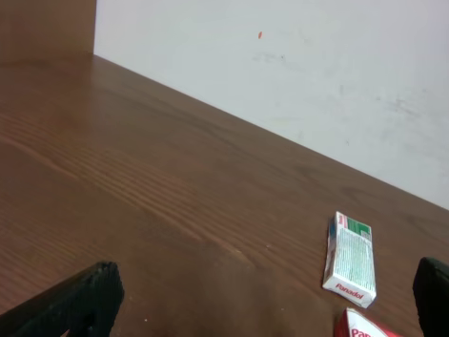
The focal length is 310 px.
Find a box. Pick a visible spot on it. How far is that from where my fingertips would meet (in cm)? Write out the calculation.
Where the fingertips would meet: at (257, 275), depth ≈ 9.5 cm
Box: at (350, 268), depth ≈ 32.4 cm
Ahead = object depth - fingertip depth = 32.4 - 9.5 = 22.9 cm
Right of the fingertips ≈ 9.5 cm
Down from the fingertips ≈ 7.4 cm
Straight-line distance = √(ahead² + right² + down²) = √(22.9² + 9.5² + 7.4²) = 25.9 cm
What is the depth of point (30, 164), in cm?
34.6
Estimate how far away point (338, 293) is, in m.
0.322
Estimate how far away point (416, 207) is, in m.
0.566
